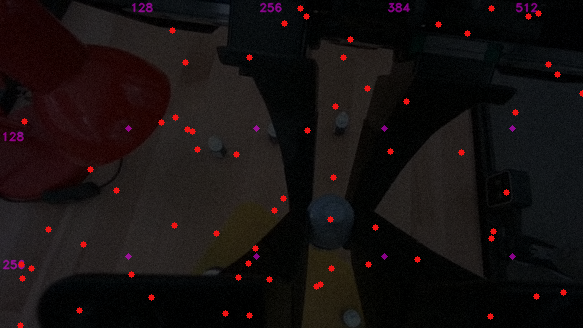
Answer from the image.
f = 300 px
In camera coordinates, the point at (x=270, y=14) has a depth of 3.6 inches.
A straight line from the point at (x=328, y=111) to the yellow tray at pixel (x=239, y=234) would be 9.0 inches long.
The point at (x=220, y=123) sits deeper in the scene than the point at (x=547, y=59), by 13.9 inches.
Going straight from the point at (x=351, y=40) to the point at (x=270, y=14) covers 1.3 inches.
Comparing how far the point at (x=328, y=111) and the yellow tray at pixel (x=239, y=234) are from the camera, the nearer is the yellow tray at pixel (x=239, y=234).
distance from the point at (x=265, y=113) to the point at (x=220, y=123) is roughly 2.8 inches
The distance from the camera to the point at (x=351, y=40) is 4.3 inches.
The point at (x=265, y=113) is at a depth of 18.2 inches.
